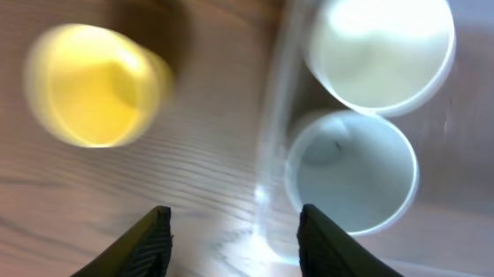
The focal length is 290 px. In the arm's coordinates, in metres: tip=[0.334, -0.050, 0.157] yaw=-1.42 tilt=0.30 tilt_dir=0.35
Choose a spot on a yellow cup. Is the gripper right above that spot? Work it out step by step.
Yellow cup: at (98, 79)
Spot straight below the gripper: (238, 125)
Gap right in the picture ≈ -0.117 m
Gap up in the picture ≈ 0.041 m
Picture right, in the arm's axes = (cos(yaw), sin(yaw)) = (cos(-1.42), sin(-1.42)) = (0.150, -0.989)
Picture up, in the arm's axes = (-sin(yaw), cos(yaw)) = (0.989, 0.150)
Move = gap right * picture right + gap up * picture up = -0.117 * (0.150, -0.989) + 0.041 * (0.989, 0.150) = (0.023, 0.122) m
Goal = tip + move = (0.334, -0.050) + (0.023, 0.122) = (0.357, 0.072) m
Length of the move = sqrt(0.023^2 + 0.122^2) = 0.124 m
Lined up (within 0.02 m)? 0.124 >= 0.02, so no
